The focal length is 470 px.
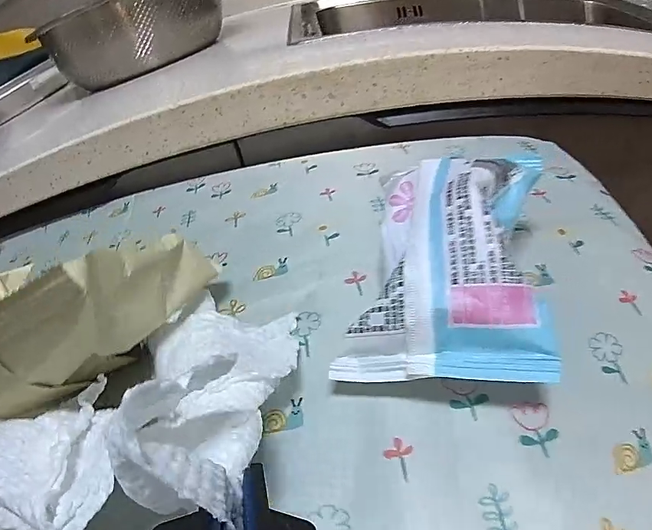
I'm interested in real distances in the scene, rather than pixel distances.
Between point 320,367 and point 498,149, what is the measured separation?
0.223m

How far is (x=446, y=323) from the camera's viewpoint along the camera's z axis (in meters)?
0.160

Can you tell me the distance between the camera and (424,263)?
6.61 inches

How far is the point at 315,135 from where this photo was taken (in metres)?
0.365

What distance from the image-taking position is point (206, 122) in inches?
13.73

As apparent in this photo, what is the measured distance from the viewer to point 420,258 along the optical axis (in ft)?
0.555

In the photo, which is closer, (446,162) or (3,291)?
(446,162)

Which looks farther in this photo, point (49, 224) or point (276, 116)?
point (49, 224)

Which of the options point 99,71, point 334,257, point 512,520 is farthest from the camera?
point 99,71

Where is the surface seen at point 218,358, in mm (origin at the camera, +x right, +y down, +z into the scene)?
(-37, 32, 159)

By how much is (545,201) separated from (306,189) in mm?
156

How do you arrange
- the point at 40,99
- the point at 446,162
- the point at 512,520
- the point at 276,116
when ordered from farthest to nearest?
1. the point at 40,99
2. the point at 276,116
3. the point at 446,162
4. the point at 512,520

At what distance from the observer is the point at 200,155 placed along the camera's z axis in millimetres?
377

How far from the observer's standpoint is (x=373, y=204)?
28.9 cm

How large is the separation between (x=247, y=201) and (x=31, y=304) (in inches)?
8.05

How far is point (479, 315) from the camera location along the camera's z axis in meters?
0.157

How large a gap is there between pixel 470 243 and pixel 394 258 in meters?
0.039

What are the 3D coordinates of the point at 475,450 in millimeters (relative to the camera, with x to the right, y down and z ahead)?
(54, 61, 150)

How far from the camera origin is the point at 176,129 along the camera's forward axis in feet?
1.145

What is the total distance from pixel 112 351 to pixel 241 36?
50.5 centimetres

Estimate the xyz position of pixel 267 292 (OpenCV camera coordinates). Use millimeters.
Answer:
(-29, 14, 239)

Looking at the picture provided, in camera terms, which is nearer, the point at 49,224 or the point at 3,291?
the point at 3,291

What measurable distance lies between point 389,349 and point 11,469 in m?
0.139
